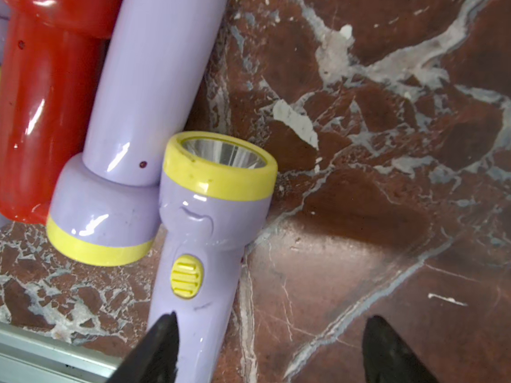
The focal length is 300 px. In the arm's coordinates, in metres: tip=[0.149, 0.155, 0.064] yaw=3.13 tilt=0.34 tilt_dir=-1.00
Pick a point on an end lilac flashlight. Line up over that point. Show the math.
End lilac flashlight: at (207, 256)
Where the gripper would land: (292, 242)
Offset right in the image ≈ -0.028 m
Offset up in the image ≈ 0.010 m, after correcting for the viewing angle (in raw pixels, the point is below the landing spot)
Image right, in the arm's axes = (cos(yaw), sin(yaw)) = (cos(3.13), sin(3.13)) = (-1.000, 0.012)
Image up, in the arm's axes = (-sin(yaw), cos(yaw)) = (-0.012, -1.000)
Move = offset right × image right + offset up × image up = -0.028 × (-1.000, 0.012) + 0.010 × (-0.012, -1.000) = (0.028, -0.010) m
New position = tip + move = (0.149, 0.155) + (0.028, -0.010) = (0.177, 0.145) m
Length of the move = √(0.028² + (-0.010)²) = 0.030 m
Lined up to begin with (within 0.02 m)? 0.030 ≥ 0.02, so no
